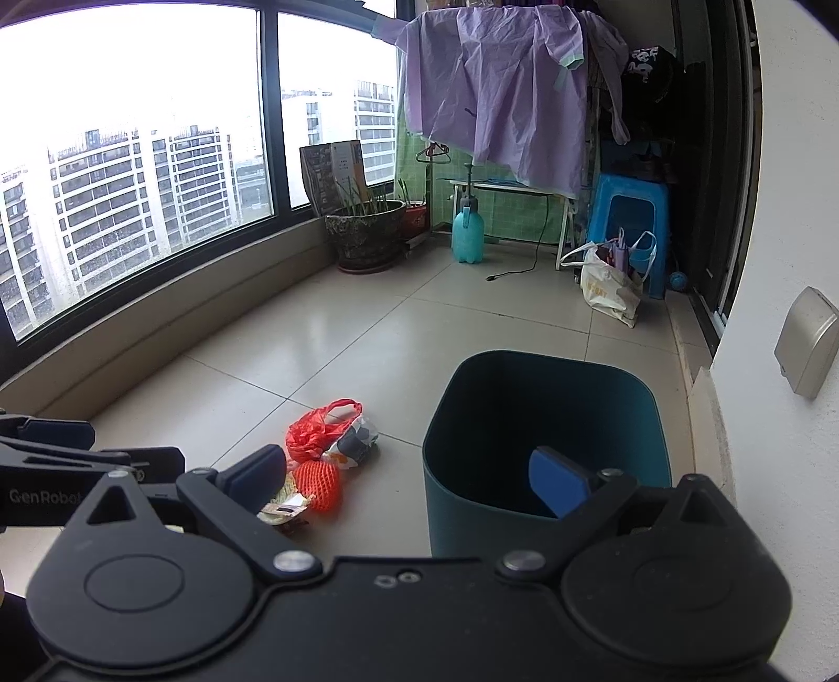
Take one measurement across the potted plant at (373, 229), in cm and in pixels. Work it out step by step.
Physical span ≈ 27.9 cm
Opposite edges: (326, 228), (399, 231)
Span in pixels = √((399 − 326)² + (231 − 228)²) = 73 px
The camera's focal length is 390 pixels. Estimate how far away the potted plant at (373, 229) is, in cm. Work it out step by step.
Distance = focal length × physical span ÷ span in pixels = 390 × 27.9 ÷ 73 = 149.1 cm
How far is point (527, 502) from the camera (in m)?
0.488
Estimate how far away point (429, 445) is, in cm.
31.7
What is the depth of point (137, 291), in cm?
86.0
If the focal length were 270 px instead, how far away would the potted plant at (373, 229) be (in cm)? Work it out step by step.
Distance = focal length × physical span ÷ span in pixels = 270 × 27.9 ÷ 73 = 103.2 cm
